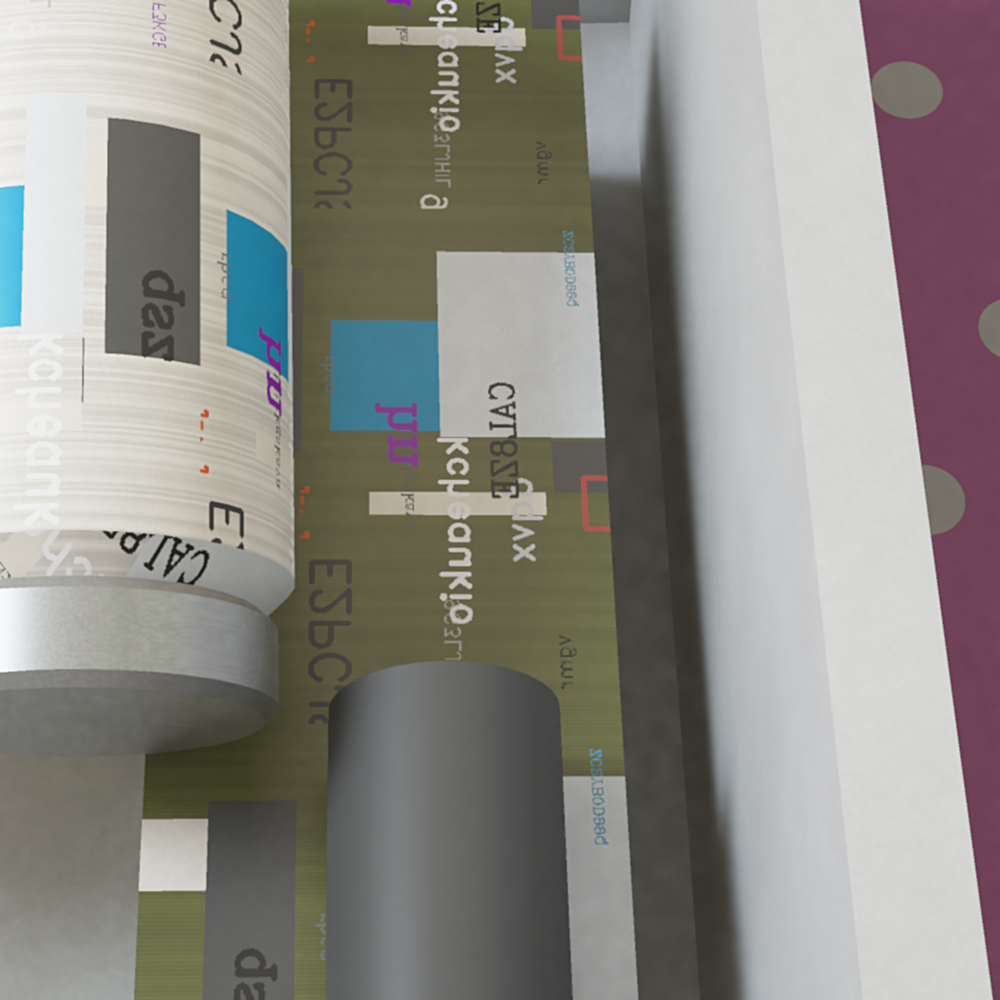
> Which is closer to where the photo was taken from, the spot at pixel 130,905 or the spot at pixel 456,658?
The spot at pixel 456,658, by the look of it.
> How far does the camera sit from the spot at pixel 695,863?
About 40.6 centimetres from the camera.
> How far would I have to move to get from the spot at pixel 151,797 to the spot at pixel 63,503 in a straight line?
approx 6.2 centimetres
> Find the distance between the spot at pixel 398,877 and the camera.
The camera is 30.5 centimetres from the spot at pixel 398,877.
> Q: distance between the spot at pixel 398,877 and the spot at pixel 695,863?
It comes to 11.2 centimetres.
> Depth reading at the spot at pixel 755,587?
About 31.2 centimetres from the camera.
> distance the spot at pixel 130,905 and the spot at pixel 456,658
Close to 9.4 centimetres.
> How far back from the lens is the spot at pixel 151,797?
About 34.3 centimetres from the camera.
